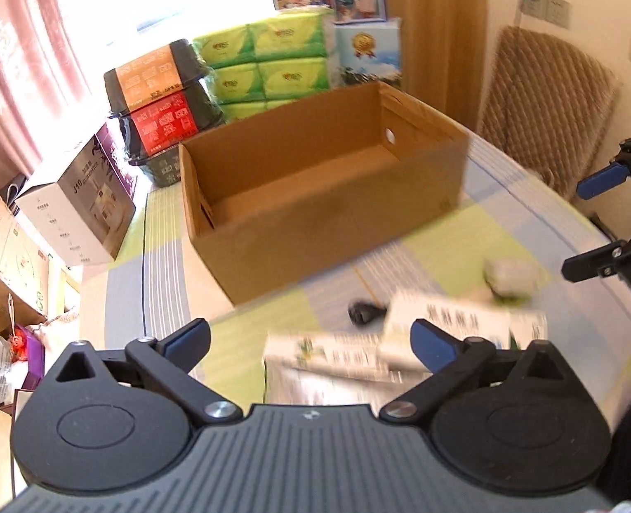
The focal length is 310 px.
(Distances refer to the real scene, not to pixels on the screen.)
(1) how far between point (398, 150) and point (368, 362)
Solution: 36.4 cm.
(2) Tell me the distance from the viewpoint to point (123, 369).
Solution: 7.9 cm.
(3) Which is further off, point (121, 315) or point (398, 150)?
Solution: Point (398, 150).
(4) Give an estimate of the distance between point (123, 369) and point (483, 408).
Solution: 10.2 cm.
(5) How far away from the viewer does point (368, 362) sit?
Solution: 27.3 cm.
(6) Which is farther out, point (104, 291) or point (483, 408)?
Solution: Point (104, 291).
